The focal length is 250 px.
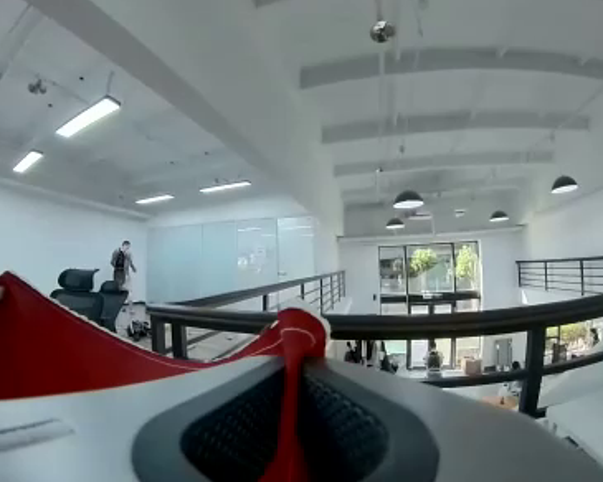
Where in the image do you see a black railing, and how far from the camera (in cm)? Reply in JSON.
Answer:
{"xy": [506, 319], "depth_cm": 65.0}

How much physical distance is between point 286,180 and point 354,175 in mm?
3293

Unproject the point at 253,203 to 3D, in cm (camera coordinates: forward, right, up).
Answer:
(607.2, -118.9, 92.4)

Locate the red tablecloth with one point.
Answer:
(61, 347)

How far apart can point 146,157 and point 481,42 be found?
6.38 meters

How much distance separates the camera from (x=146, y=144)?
4.38 meters

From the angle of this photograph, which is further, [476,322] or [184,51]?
[184,51]

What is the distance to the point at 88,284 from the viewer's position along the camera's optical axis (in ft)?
4.30

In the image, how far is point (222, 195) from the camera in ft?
20.45

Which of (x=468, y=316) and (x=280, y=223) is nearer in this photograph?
(x=468, y=316)

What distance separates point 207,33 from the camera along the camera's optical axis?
1.27m

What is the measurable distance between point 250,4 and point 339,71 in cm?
154.6

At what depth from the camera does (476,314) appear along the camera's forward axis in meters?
0.69

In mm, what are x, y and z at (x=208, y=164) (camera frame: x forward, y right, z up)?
(5389, -2133, 1772)

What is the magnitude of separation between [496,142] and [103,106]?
6.49m

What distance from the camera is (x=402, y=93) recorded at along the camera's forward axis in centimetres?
331.3

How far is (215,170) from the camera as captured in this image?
569.2 centimetres

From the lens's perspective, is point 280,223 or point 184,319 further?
point 280,223

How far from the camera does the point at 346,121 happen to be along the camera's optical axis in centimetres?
416.5
